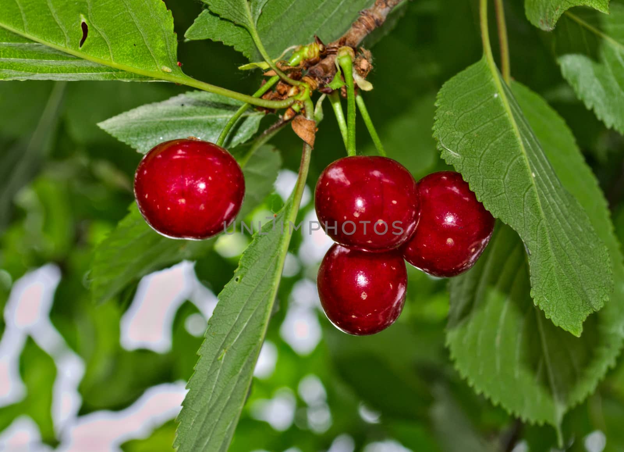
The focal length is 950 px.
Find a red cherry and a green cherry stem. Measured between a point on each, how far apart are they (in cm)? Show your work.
Red cherry: at (189, 189), depth ≈ 16.9 cm
Green cherry stem: at (350, 84), depth ≈ 18.2 cm
Gap in the image plane ≈ 3.6 cm
Depth gap = 18.2 - 16.9 = 1.3 cm
Distance = √(gap in the image plane² + depth gap²) = √(3.6² + 1.3²) = 3.8 cm
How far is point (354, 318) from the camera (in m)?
0.181
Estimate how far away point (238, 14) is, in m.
0.183
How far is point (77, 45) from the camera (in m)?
0.166
